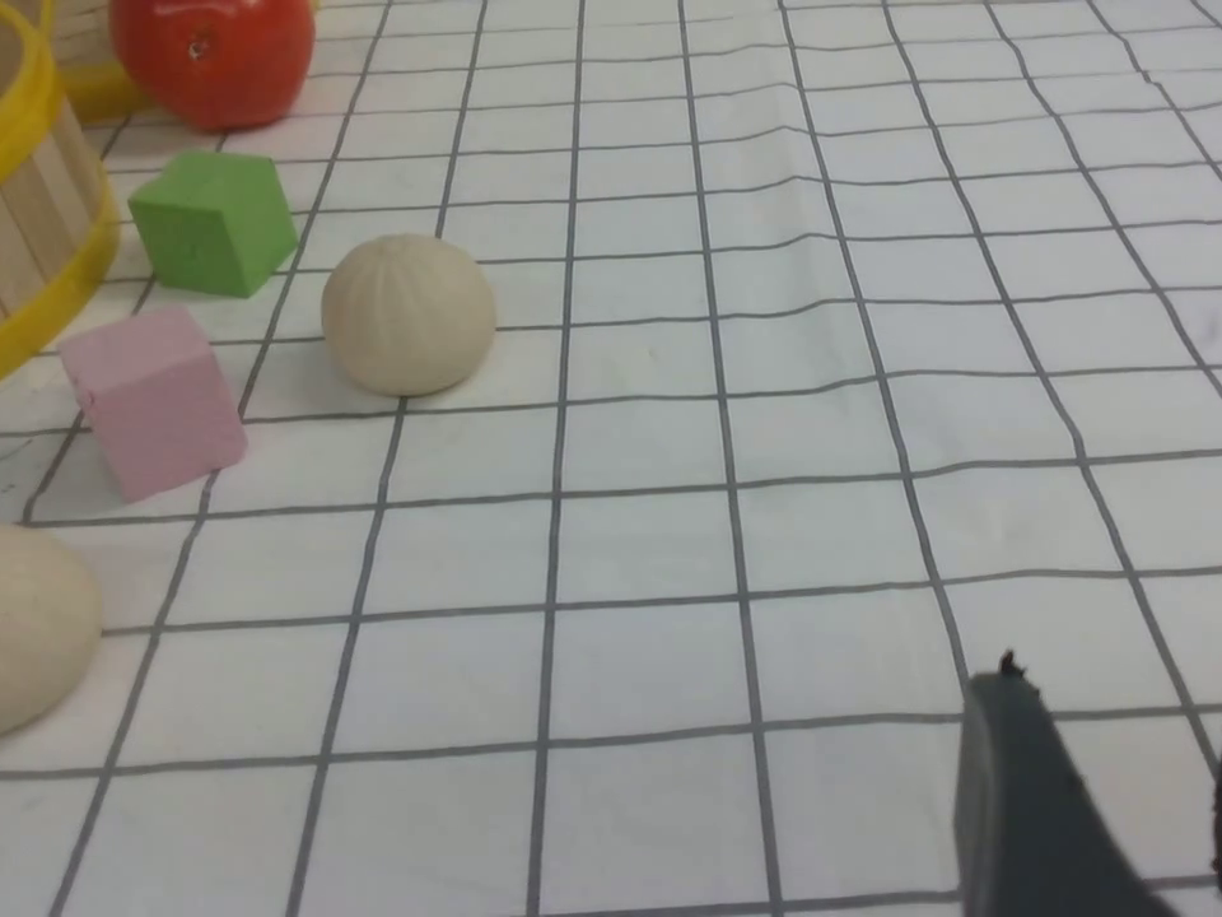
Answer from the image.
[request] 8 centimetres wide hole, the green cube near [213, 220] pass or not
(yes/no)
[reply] Yes
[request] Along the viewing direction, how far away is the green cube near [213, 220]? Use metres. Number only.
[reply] 0.373
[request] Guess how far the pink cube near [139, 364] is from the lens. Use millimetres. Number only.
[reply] 304
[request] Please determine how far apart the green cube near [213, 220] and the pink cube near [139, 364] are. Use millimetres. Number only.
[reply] 87
